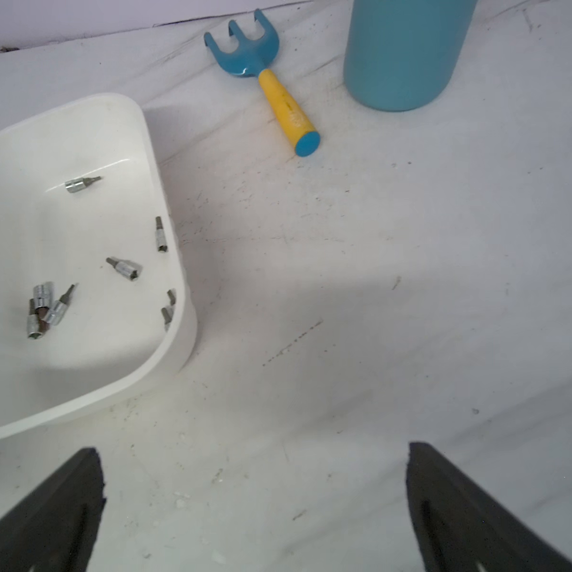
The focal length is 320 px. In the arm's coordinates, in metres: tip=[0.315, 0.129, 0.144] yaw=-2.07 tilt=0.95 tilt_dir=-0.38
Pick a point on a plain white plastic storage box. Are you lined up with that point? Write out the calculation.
Plain white plastic storage box: at (29, 233)
Spot straight below the gripper: (285, 458)
Error right in the image ≈ -0.237 m
Error up in the image ≈ 0.178 m
Image right, in the arm's axes = (cos(yaw), sin(yaw)) = (cos(-2.07), sin(-2.07)) = (-0.479, -0.878)
Image up, in the arm's axes = (-sin(yaw), cos(yaw)) = (0.878, -0.479)
Move = error right × image right + error up × image up = -0.237 × (-0.479, -0.878) + 0.178 × (0.878, -0.479) = (0.270, 0.123) m
Goal = tip + move = (0.315, 0.129) + (0.270, 0.123) = (0.585, 0.252) m
Length of the move = √(0.270² + 0.123²) = 0.297 m
Lined up (within 0.02 m)? 0.297 ≥ 0.02, so no
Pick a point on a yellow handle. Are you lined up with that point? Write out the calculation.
Yellow handle: at (299, 129)
Spot straight below the gripper: (285, 458)
Error right in the image ≈ 0.026 m
Error up in the image ≈ 0.243 m
Image right, in the arm's axes = (cos(yaw), sin(yaw)) = (cos(-2.07), sin(-2.07)) = (-0.479, -0.878)
Image up, in the arm's axes = (-sin(yaw), cos(yaw)) = (0.878, -0.479)
Move = error right × image right + error up × image up = 0.026 × (-0.479, -0.878) + 0.243 × (0.878, -0.479) = (0.201, -0.139) m
Goal = tip + move = (0.315, 0.129) + (0.201, -0.139) = (0.516, -0.010) m
Length of the move = √(0.201² + (-0.139)²) = 0.244 m
Lined up (within 0.02 m)? 0.244 ≥ 0.02, so no
